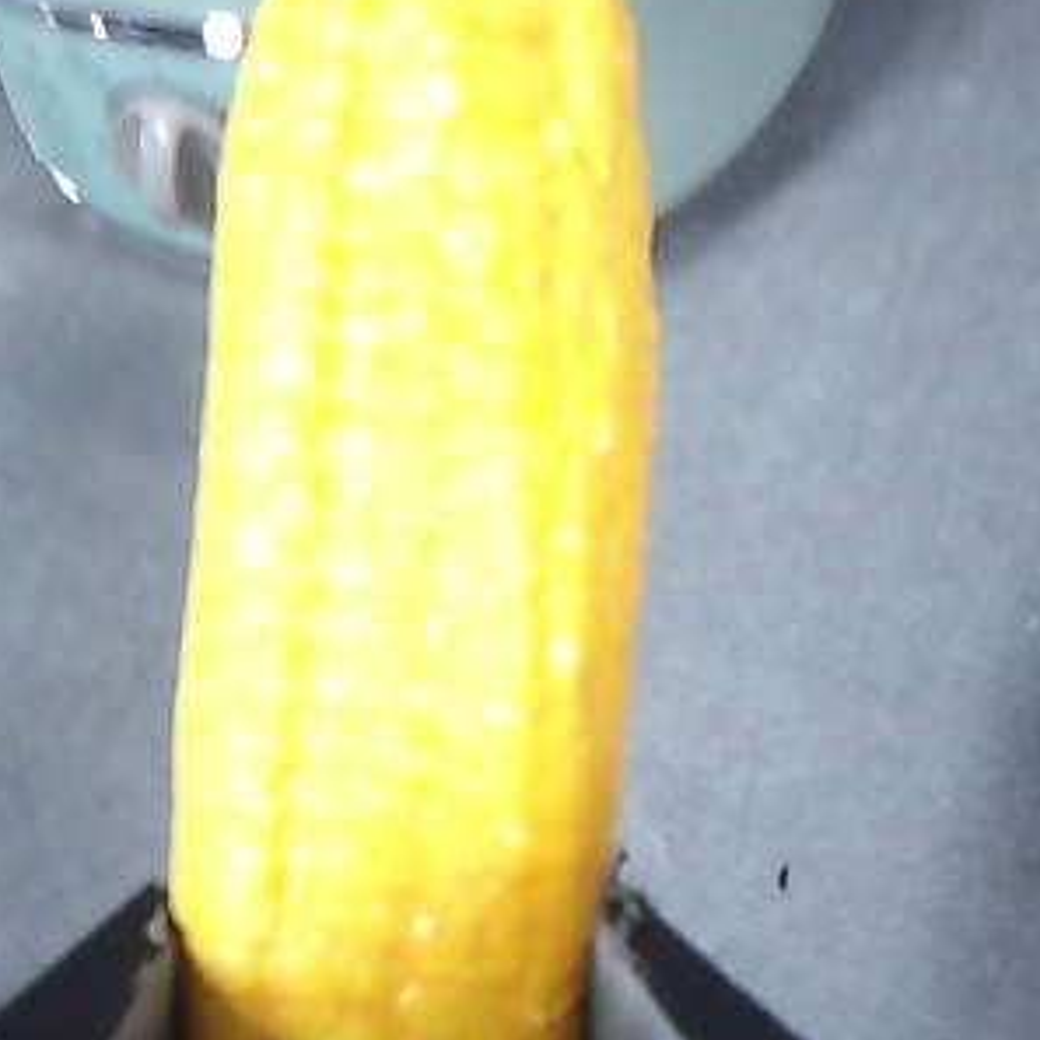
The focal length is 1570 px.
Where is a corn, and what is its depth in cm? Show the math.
Location: (407, 590)
Edge pixels: (184, 625), (631, 655)
Span in the image = sqrt((631 - 184)**2 + (655 - 625)**2) = 448 px
True span ~ 3.4 cm
Depth = focal length * true span / span in the image = 1570 * 3.4 / 448 = 11.9 cm
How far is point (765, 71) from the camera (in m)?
0.41
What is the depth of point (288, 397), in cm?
11.4
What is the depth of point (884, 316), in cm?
42.0
